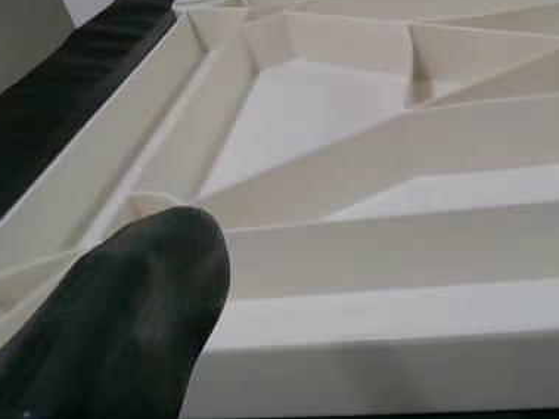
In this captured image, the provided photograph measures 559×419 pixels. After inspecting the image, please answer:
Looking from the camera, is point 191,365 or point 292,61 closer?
point 191,365

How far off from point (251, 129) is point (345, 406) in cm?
19.4

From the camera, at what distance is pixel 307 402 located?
6.85 inches

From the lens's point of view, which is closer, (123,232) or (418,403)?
(123,232)

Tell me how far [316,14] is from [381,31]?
56 millimetres

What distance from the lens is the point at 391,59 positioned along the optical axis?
1.097ft

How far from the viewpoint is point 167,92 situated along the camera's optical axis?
0.354 metres

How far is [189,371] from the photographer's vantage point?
0.091m

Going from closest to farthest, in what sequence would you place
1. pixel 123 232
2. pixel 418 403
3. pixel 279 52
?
1. pixel 123 232
2. pixel 418 403
3. pixel 279 52

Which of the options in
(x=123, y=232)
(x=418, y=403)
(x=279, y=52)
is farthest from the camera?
(x=279, y=52)

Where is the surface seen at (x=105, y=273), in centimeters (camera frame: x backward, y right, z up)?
(-7.6, -2.1, -0.8)

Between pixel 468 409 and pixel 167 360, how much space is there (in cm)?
11.4

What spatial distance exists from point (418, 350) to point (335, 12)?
0.883 feet

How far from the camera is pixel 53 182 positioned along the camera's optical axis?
0.260 metres

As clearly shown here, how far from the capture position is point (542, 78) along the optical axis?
9.88 inches

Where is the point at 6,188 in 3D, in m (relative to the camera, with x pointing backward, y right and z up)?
(-0.354, -0.148, 0.012)

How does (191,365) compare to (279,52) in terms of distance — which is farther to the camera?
(279,52)

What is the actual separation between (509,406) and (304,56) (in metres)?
0.275

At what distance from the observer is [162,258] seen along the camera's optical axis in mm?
85

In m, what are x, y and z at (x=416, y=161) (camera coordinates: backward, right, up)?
(-0.241, 0.056, 0.020)

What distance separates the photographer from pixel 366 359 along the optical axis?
0.163 metres

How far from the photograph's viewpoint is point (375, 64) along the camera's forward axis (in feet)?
1.132
